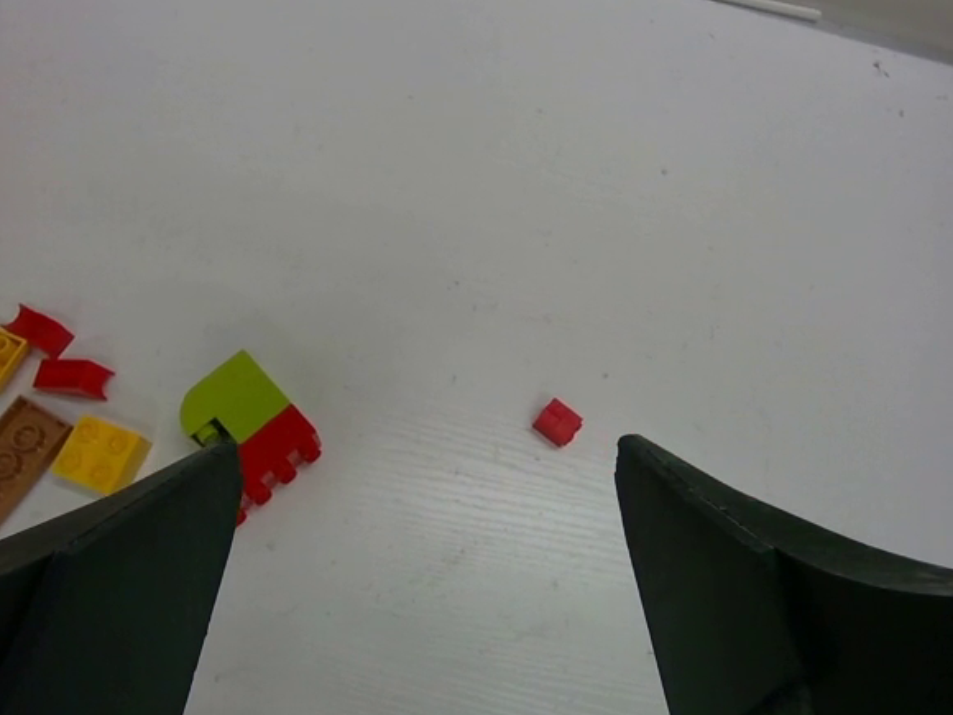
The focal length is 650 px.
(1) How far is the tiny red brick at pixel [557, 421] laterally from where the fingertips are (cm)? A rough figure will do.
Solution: Around 6 cm to the right.
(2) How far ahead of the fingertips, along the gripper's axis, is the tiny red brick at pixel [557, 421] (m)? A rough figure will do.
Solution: About 0.12 m, forward only.
